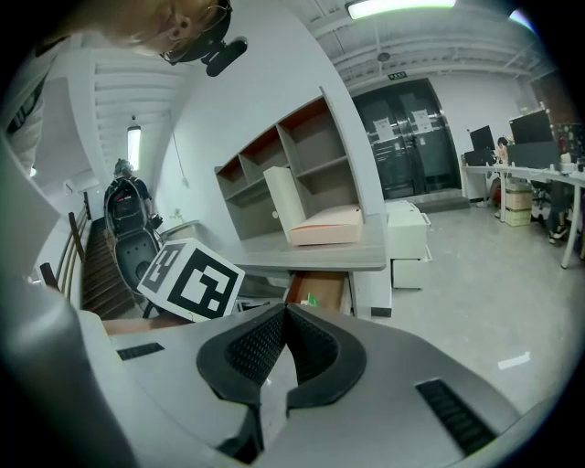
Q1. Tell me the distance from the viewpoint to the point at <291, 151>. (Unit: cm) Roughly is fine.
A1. Roughly 61 cm.

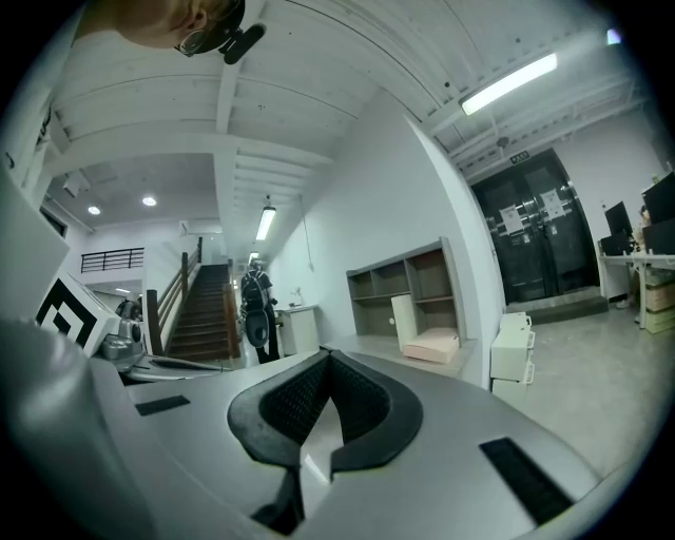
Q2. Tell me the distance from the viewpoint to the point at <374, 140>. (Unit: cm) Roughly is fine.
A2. Roughly 117 cm.

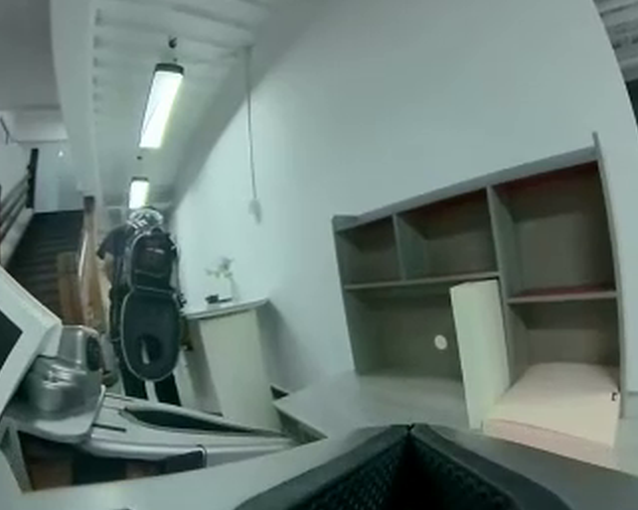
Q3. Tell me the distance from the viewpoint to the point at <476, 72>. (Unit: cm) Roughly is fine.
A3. Roughly 71 cm.

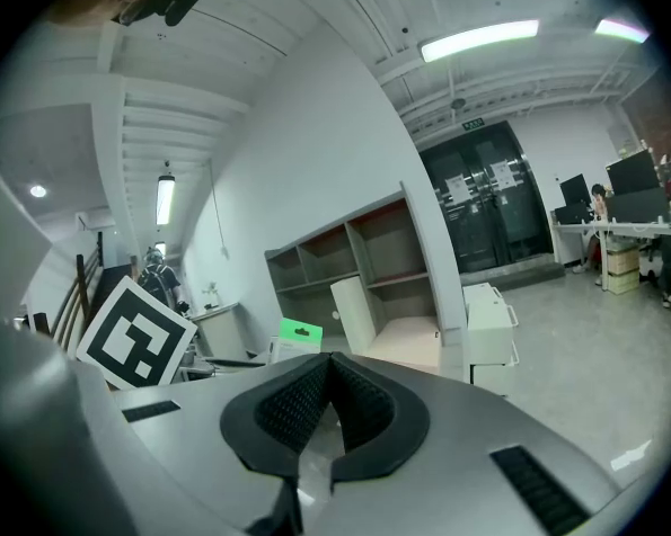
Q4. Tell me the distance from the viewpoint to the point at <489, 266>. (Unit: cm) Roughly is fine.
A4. Roughly 237 cm.

